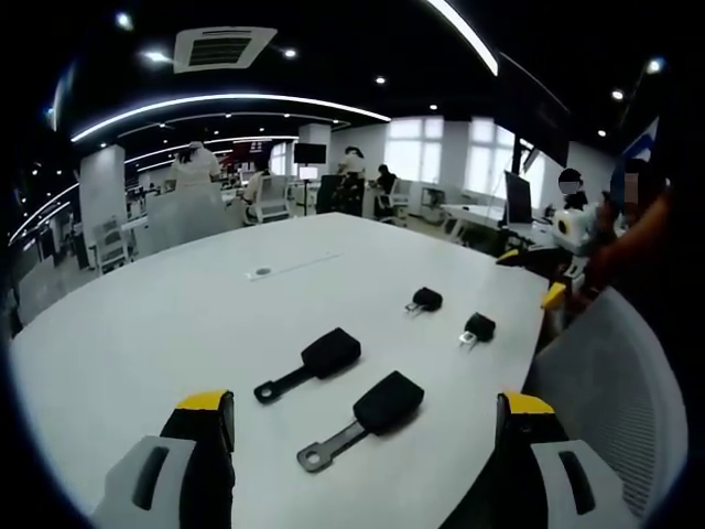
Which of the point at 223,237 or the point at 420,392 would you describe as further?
the point at 223,237

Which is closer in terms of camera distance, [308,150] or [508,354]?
[508,354]

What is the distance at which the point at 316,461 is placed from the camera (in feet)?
0.577

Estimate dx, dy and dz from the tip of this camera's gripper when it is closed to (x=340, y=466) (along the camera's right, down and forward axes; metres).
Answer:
(-0.026, 0.123, 0.060)

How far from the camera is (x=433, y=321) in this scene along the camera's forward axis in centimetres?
40.7

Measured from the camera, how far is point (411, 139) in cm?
461.4

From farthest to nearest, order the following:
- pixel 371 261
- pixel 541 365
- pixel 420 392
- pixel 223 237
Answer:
pixel 223 237, pixel 371 261, pixel 541 365, pixel 420 392

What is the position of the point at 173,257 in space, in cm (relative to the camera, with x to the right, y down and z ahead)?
(-68.1, -8.7, 62.9)

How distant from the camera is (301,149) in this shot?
9.678 ft

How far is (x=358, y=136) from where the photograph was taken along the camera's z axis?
5.454 m

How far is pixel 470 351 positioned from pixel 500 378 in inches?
2.78

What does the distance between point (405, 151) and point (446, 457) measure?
5705 mm

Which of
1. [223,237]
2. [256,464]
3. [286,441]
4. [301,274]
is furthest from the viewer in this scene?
[223,237]

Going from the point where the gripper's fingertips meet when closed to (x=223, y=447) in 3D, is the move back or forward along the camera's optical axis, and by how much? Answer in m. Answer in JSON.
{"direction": "back", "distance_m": 0.061}

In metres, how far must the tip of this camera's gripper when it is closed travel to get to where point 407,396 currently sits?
0.139

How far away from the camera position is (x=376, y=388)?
243mm

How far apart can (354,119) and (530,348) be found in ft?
21.734

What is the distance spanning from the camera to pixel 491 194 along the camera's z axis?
3779 millimetres

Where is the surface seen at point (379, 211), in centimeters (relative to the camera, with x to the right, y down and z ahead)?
(32.8, -144.3, 462.9)

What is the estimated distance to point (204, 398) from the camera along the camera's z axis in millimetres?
76

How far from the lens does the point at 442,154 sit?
4.295 m

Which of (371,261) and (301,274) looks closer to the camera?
(301,274)

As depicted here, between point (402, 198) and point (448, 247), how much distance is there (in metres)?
4.309

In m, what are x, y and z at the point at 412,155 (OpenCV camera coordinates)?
(1.128, -2.888, 4.737)

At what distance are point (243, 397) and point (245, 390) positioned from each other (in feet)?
0.035

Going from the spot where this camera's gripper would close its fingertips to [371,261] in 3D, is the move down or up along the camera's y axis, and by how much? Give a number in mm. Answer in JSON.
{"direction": "up", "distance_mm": 113}

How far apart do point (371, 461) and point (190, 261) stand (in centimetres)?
73.7
